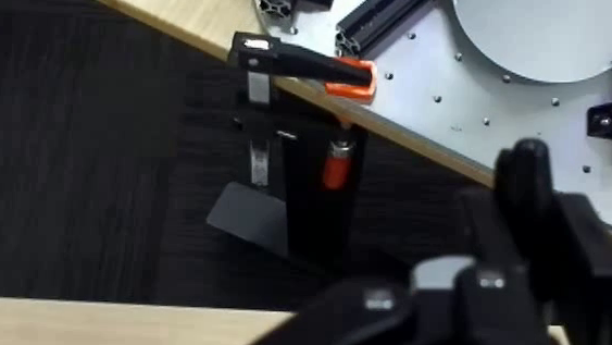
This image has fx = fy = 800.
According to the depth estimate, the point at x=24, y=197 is 137 centimeters from the camera.
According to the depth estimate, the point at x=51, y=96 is 145 centimeters from the camera.
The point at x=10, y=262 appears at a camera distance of 133 centimeters.
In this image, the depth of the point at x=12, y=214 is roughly 136 centimeters.
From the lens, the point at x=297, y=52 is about 57 centimeters away.
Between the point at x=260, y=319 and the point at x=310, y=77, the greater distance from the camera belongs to the point at x=310, y=77.
